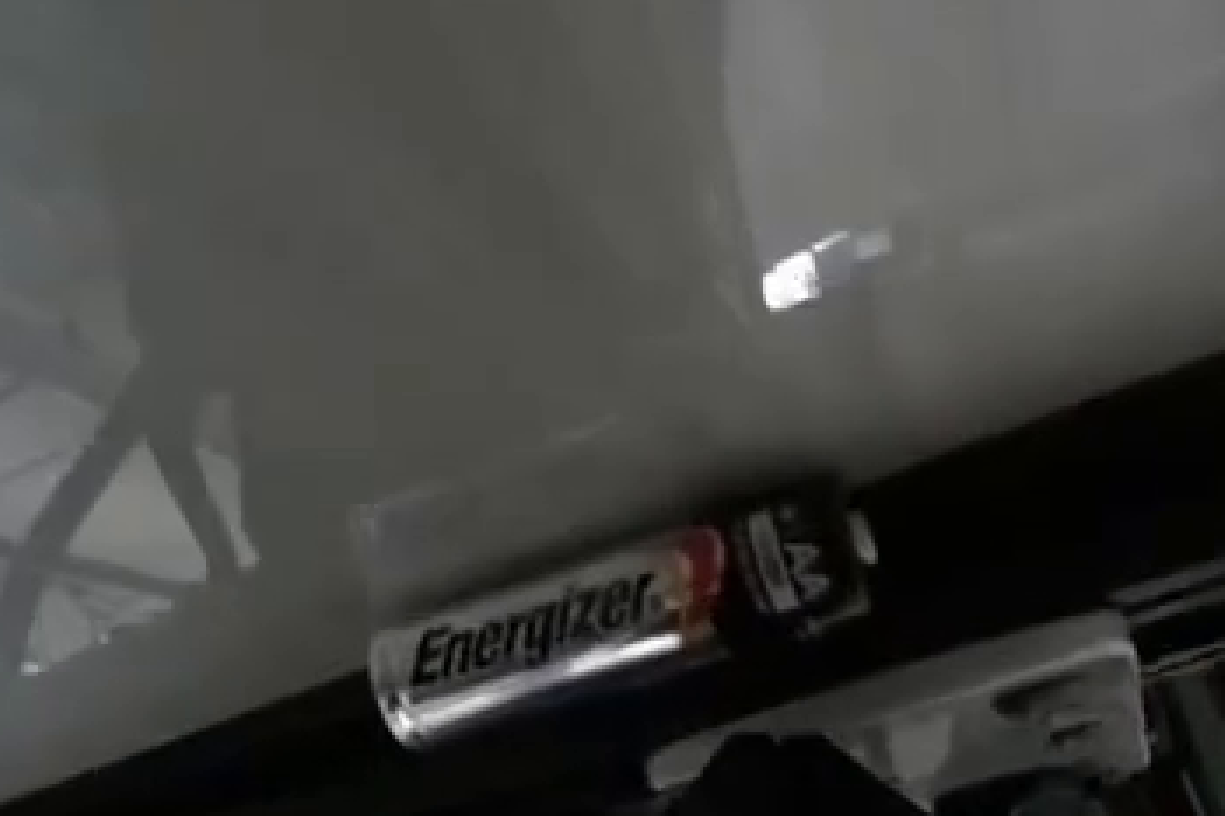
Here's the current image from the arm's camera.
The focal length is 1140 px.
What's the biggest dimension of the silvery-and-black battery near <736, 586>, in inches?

It's about 1.9 in long.

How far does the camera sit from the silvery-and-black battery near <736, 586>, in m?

It's about 0.098 m away.

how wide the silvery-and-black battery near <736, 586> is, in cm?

Best guess: 1.2 cm.

